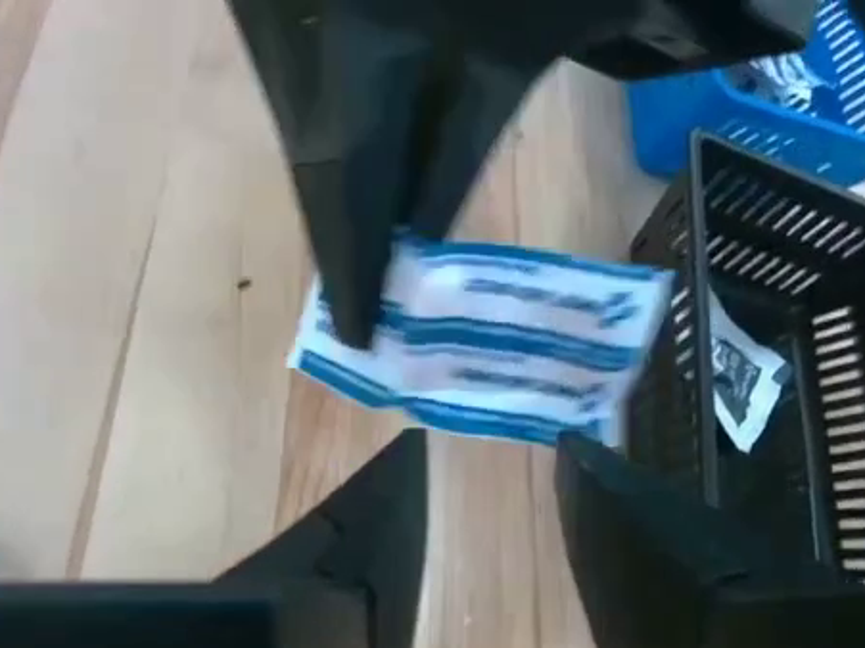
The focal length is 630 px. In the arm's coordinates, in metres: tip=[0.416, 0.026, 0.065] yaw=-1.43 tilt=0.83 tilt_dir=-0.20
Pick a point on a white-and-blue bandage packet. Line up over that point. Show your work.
White-and-blue bandage packet: pixel (503, 382)
Going straight down, the gripper lands at: (380, 516)
Gap right in the image ~ 0.001 m
Gap up in the image ~ 0.013 m
Image right, in the arm's axes = (cos(yaw), sin(yaw)) = (cos(-1.43), sin(-1.43)) = (0.140, -0.990)
Image up, in the arm's axes = (-sin(yaw), cos(yaw)) = (0.990, 0.140)
Move = gap right * image right + gap up * image up = 0.001 * (0.140, -0.990) + 0.013 * (0.990, 0.140) = (0.013, 0.001) m
New position = tip + move = (0.416, 0.026) + (0.013, 0.001) = (0.429, 0.027) m
Length of the move = sqrt(0.013**2 + 0.001**2) = 0.013 m
Lined up already (within 0.02 m)? 0.013 < 0.02, so yes
